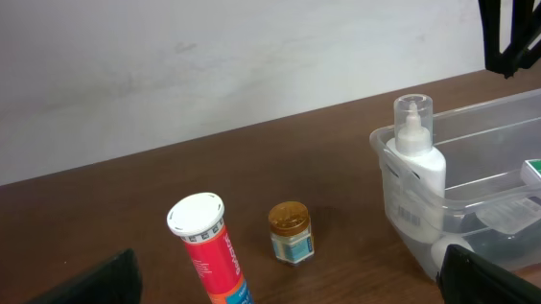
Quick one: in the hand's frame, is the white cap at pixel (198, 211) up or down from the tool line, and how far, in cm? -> For the arm to point straight at the white cap at pixel (198, 211), its up/down shift in the gripper's frame is 3.9 cm down.
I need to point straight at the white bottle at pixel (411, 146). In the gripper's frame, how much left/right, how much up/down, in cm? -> It's 9.9 cm right and 3.8 cm down in the gripper's frame.
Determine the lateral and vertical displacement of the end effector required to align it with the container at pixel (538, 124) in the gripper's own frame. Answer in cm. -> The alignment correction needed for the container at pixel (538, 124) in the tool frame is 27.9 cm right and 5.3 cm down.
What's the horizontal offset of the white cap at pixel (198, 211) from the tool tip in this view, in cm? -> 5.5 cm left.
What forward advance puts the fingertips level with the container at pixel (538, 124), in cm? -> Roughly 26.0 cm.
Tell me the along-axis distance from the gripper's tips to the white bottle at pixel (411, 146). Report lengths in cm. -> 16.7 cm from the fingertips.
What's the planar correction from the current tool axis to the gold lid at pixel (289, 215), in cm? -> The sideways and vertical offset from the gripper's axis to the gold lid at pixel (289, 215) is 0.4 cm left and 11.1 cm down.
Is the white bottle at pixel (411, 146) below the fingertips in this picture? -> No.
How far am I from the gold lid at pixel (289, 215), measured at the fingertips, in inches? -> Looks like 8.0 in.
